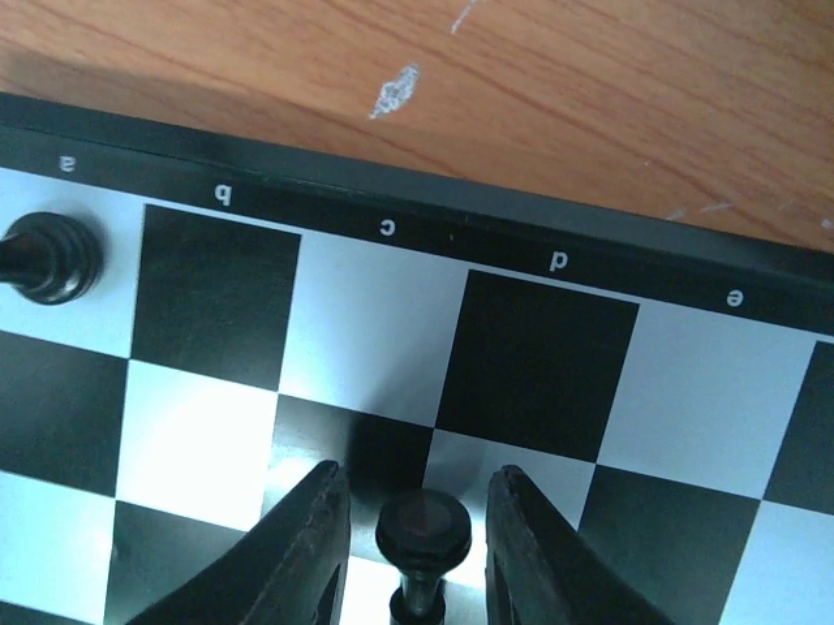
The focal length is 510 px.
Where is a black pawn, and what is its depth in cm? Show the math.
Position in the image: (50, 254)
Edge pixels: (51, 214), (51, 304)
Apparent size = 304 - 214 = 90 px
Physical size: about 1.7 cm
Distance from the camera = focal length * physical size / apparent size = 510 * 1.7 / 90 = 9.6 cm
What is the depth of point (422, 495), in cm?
9.7
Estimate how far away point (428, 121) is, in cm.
10.6
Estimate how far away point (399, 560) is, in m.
0.088
